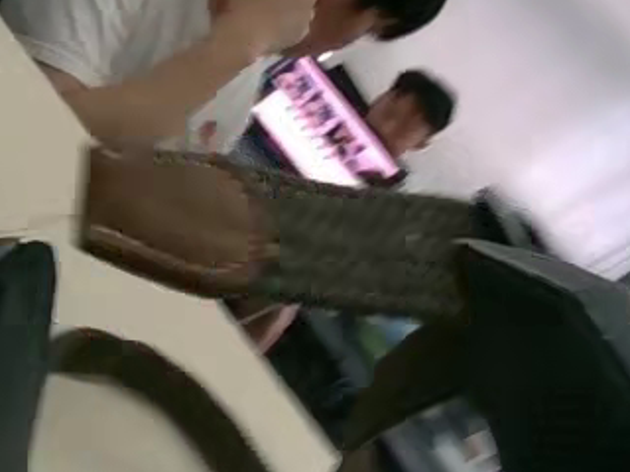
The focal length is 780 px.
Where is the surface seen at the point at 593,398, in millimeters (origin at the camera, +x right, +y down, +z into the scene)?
(24, 14, 71)

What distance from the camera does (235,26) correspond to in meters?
0.812

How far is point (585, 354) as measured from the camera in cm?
7.3

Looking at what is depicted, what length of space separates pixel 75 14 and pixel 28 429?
29.97 inches

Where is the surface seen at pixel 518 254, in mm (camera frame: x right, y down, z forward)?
(24, 2, 95)

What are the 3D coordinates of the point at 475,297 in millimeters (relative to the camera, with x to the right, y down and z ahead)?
(19, 7, 95)

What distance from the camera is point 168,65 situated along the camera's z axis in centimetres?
79.5

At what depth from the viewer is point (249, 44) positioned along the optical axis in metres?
0.815

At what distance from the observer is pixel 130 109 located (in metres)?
0.760

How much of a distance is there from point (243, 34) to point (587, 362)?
2.555 feet

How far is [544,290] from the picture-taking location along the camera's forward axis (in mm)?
82

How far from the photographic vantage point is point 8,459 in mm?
70

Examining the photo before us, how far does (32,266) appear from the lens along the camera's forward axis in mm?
82

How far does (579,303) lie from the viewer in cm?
7.7

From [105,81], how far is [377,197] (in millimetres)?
694
